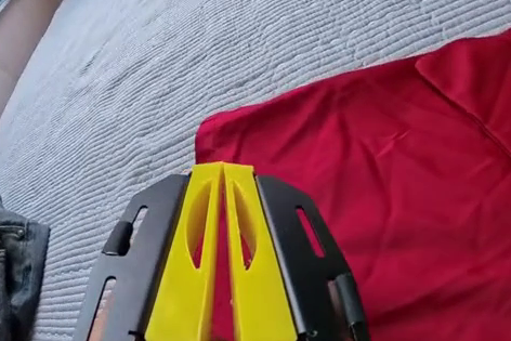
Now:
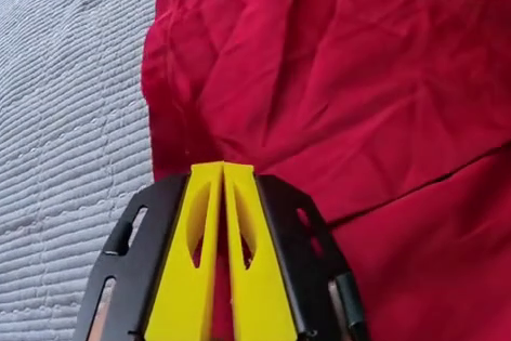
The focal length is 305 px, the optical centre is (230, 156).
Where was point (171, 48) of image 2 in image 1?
hidden
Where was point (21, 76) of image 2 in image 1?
[79, 243]
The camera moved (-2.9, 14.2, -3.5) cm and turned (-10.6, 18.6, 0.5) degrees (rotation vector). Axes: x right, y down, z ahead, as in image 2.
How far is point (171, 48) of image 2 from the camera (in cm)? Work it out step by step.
Same point in image 1: hidden, so can't triangulate
Estimated depth ≈ 23.1 cm
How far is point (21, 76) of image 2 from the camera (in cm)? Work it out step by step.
Same point in image 1: (79, 243)
Lens distortion: too large to triangulate
Estimated depth ≈ 30.3 cm
